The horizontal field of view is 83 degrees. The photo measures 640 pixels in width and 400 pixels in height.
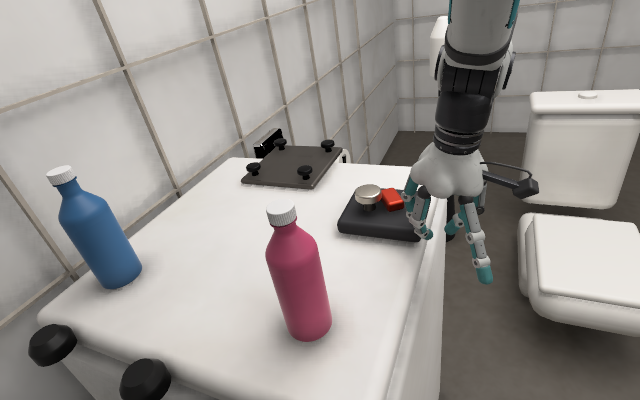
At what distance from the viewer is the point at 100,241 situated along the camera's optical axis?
583mm

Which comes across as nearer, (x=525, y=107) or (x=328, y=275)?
(x=328, y=275)

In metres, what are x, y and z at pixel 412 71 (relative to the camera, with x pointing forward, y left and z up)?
(2.906, -0.740, 1.028)

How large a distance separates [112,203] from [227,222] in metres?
0.265

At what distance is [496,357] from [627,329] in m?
0.419

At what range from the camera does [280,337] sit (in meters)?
0.497

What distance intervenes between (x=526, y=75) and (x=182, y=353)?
2918mm

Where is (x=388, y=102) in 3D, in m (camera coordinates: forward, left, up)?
(2.838, -0.535, 0.762)

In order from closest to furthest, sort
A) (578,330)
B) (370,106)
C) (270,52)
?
(270,52)
(578,330)
(370,106)

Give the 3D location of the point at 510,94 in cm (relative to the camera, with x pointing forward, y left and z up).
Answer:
(272.3, -142.9, 79.1)

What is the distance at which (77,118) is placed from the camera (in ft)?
2.327

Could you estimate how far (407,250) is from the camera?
60.3 centimetres

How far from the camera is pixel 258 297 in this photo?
56.6 cm

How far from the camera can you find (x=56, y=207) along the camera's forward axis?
0.689 meters

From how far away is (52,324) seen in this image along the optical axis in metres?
0.565

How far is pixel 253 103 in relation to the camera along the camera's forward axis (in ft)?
4.033

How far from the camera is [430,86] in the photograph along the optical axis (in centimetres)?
291.6

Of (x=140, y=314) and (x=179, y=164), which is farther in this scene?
(x=179, y=164)

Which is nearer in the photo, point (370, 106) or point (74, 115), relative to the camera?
point (74, 115)

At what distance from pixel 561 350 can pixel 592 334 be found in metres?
0.151

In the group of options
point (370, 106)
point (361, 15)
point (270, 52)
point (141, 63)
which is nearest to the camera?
point (141, 63)

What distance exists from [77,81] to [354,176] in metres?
0.580

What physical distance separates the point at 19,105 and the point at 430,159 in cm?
65.1
